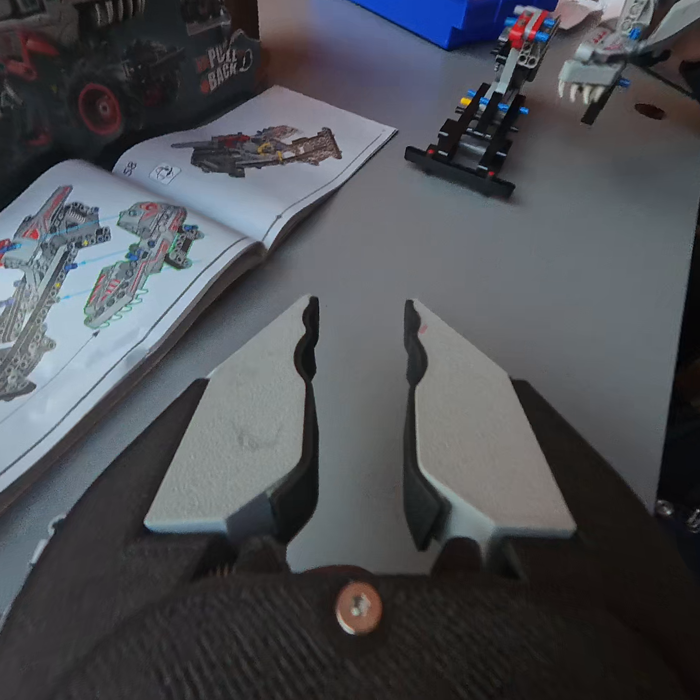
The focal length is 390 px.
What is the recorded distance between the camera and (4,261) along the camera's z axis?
8.02 inches

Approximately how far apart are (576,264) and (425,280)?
0.112m

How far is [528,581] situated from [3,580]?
0.175 metres

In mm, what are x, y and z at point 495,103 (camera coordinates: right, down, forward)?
(121, -202, 306)

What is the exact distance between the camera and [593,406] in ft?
0.655

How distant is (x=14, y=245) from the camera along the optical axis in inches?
8.16

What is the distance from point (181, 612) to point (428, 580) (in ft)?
0.105

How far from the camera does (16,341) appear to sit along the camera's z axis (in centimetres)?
18.5

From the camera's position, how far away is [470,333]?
219mm

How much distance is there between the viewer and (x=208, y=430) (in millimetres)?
82

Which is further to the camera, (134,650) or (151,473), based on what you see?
(151,473)

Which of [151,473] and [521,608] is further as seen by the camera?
[151,473]

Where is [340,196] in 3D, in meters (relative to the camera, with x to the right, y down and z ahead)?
(-0.005, -0.112, 0.278)

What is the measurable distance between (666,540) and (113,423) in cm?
19.1

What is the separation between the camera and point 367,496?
0.547ft

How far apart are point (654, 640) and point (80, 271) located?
243mm

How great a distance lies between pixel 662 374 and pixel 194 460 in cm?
25.0

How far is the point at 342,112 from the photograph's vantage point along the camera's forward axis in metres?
0.343

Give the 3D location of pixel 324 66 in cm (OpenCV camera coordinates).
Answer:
(-2.4, -29.5, 39.3)

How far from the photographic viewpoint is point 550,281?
0.812 feet
